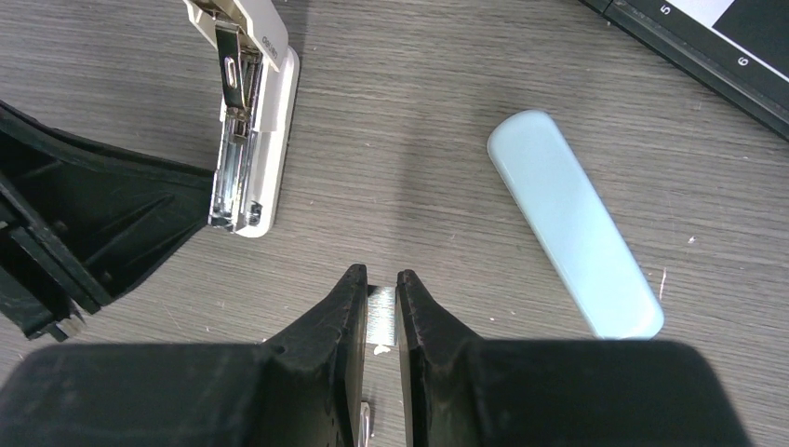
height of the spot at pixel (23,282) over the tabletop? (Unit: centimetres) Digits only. 10
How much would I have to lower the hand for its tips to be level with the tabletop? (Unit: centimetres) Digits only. 7
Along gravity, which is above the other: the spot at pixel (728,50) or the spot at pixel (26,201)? spot at pixel (26,201)
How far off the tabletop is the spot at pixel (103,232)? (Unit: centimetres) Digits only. 7
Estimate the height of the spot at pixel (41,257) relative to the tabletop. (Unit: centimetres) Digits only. 10
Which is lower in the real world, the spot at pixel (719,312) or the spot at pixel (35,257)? spot at pixel (719,312)
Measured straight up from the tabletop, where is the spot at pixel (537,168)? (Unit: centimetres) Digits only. 4
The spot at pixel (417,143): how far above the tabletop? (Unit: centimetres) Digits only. 0
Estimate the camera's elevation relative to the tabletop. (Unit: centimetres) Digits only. 21
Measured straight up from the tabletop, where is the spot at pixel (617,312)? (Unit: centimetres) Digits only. 5
